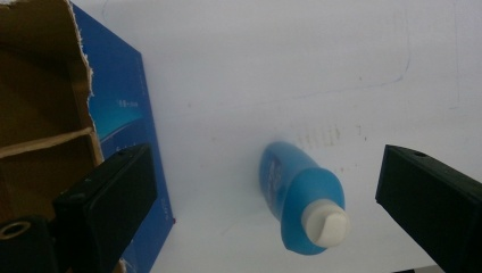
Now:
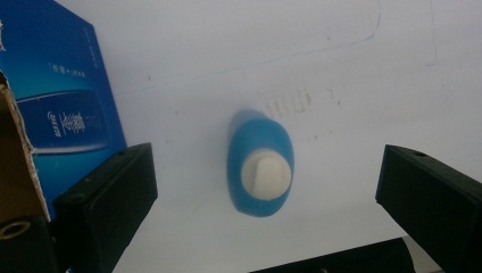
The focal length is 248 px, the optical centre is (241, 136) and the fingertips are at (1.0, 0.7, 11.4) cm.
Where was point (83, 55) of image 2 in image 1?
[135, 84]
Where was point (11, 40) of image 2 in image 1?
[97, 85]
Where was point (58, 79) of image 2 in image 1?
[122, 112]
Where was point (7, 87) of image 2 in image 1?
[93, 129]
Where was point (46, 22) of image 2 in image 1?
[114, 60]
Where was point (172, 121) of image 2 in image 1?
[208, 147]
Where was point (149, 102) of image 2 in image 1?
[188, 129]
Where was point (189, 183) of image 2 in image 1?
[220, 207]
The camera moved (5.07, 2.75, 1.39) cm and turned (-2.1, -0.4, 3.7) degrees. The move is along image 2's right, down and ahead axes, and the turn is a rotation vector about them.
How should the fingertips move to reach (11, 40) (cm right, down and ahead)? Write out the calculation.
In image 1: (97, 85)
Lens distortion: small
With the camera's turn undone = (97, 85) rotated by (2.1, 0.4, -3.7) degrees = (95, 85)
Parallax in x = 95 - 11 = 84 px
Pixels from centre = 95 - 241 = -146 px
Depth = (focal length × move right - pixels from centre × move ahead) / parallax = (248 × 5.07 - (-146) × 1.39) / 84 = (1257.36 - (-202.94)) / 84 = 1460.3 / 84 = 17.4 cm
Right of the camera = (x - centre x) × depth / focal length = (11 - 241) × 17.4 / 248 = -16.1 cm
Down from the camera = (y - centre y) × depth / focal length = (40 - 136) × 17.4 / 248 = -6.7 cm
From the fingertips = (right, down, depth) - fingertips = (-16.1, -6.7, 17.4) - (1.0, 0.7, 11.4) = (-17.1, -7.4, 6.0) cm
Between the fingers? no
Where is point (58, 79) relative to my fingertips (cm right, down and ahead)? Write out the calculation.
In image 1: (122, 112)
Lens distortion: small
With the camera's turn undone = (122, 112) rotated by (2.1, 0.4, -3.7) degrees = (122, 111)
Parallax in x = 122 - 58 = 64 px
Pixels from centre = 122 - 241 = -119 px
Depth = (focal length × move right - pixels from centre × move ahead) / parallax = (248 × 5.07 - (-119) × 1.39) / 64 = (1257.36 - (-165.41)) / 64 = 1422.77 / 64 = 22.2 cm
Right of the camera ≈ -16.6 cm
Down from the camera ≈ -5.3 cm
From the fingertips = (right, down, depth) - fingertips = (-16.6, -5.3, 22.2) - (1.0, 0.7, 11.4) = (-17.6, -6.0, 10.8) cm
Between the fingers? no
